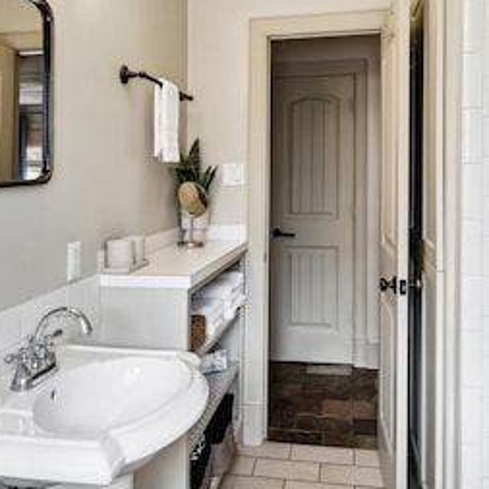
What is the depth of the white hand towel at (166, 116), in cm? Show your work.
Edges: (167, 80), (165, 163)
Real size ≈ 35.0 cm
Size in the image = √((167 - 165)² + (163 - 80)²) = 83 px
Focal length ≈ 540 px
Depth = focal length × real size / size in the image = 540 × 35.0 / 83 = 227.7 cm
